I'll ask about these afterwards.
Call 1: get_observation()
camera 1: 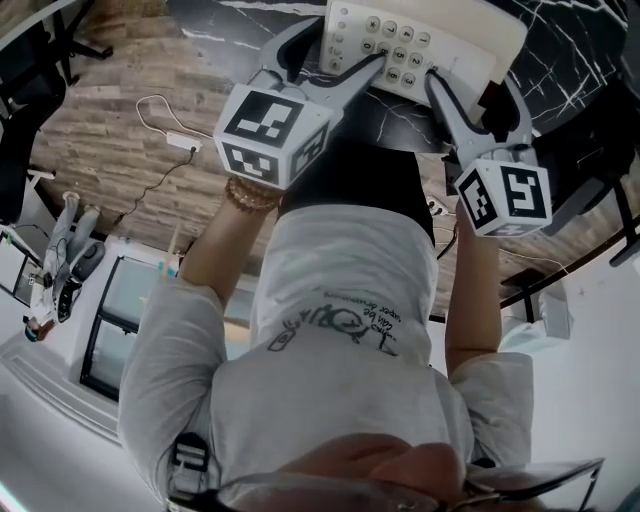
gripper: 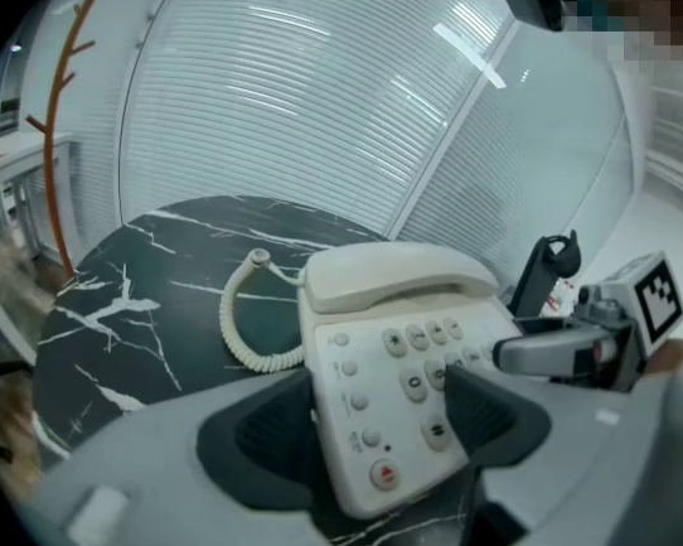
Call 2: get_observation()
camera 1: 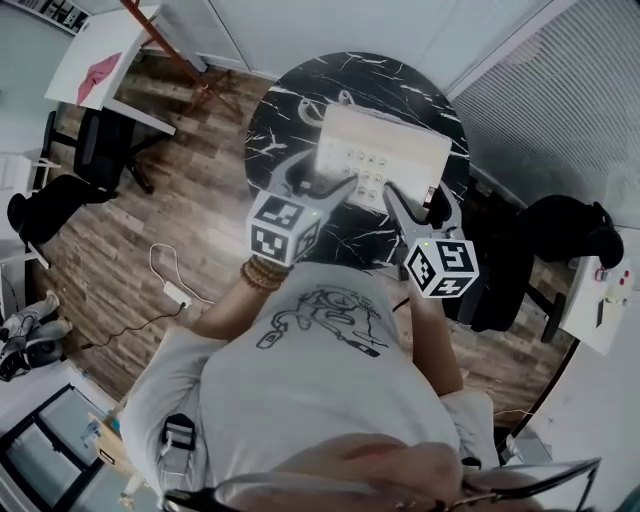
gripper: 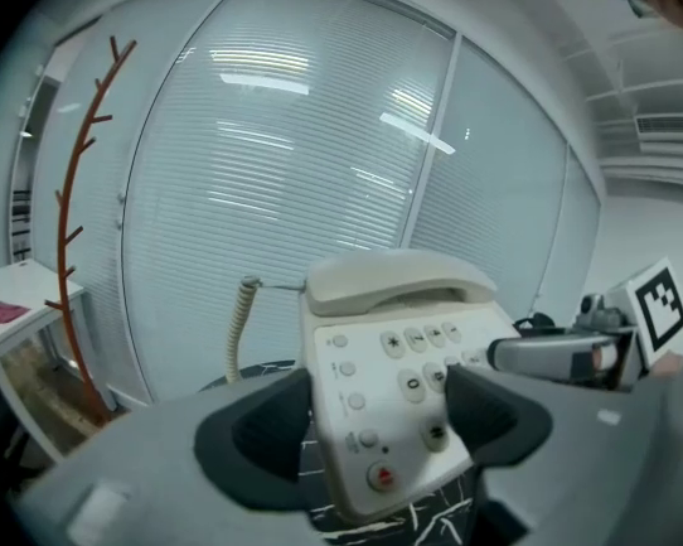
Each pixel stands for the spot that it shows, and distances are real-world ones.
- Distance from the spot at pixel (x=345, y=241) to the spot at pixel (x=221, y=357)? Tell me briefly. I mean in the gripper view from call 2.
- Approximately 743 mm.
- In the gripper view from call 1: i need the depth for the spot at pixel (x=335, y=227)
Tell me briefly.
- About 550 mm.
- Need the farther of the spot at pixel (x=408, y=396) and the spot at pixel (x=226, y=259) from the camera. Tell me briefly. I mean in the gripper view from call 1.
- I think the spot at pixel (x=226, y=259).
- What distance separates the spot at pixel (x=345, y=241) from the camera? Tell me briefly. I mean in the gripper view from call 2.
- Looks like 703 mm.
